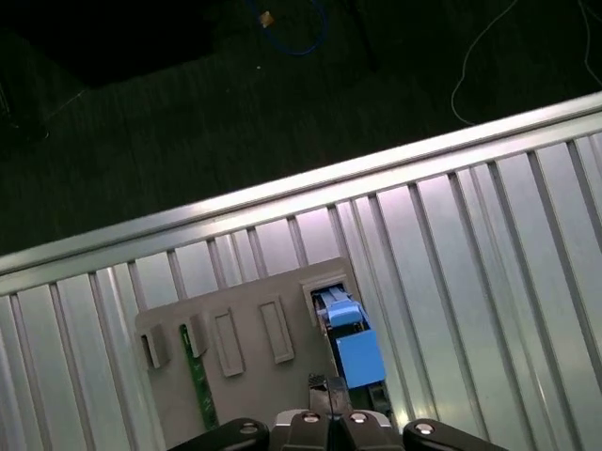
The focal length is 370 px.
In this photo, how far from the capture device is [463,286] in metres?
0.35

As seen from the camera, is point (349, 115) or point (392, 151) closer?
point (392, 151)

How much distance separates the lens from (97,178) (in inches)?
45.17

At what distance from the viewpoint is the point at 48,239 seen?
113.8 cm

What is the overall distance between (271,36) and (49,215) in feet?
2.93

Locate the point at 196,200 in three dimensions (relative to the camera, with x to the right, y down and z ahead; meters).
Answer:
(-0.321, -0.090, 1.137)

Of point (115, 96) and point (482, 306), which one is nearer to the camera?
point (482, 306)

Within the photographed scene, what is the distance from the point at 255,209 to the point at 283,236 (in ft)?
0.12

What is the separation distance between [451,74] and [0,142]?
1435mm

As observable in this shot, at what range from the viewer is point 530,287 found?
0.35m

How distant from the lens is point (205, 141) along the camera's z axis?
1.15 meters

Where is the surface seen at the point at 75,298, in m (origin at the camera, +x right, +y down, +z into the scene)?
(-0.214, 0.065, 0.350)

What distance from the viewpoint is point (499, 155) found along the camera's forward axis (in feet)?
1.16

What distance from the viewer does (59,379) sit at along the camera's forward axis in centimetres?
34.6

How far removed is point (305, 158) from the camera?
3.754 feet

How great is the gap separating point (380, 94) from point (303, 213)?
93.5 centimetres

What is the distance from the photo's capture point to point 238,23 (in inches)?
46.28

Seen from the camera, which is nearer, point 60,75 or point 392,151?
point 392,151

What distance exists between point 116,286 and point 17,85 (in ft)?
3.92

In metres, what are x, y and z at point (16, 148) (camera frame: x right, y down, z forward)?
(-0.896, -0.256, 1.156)

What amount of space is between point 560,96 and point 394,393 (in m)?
1.22
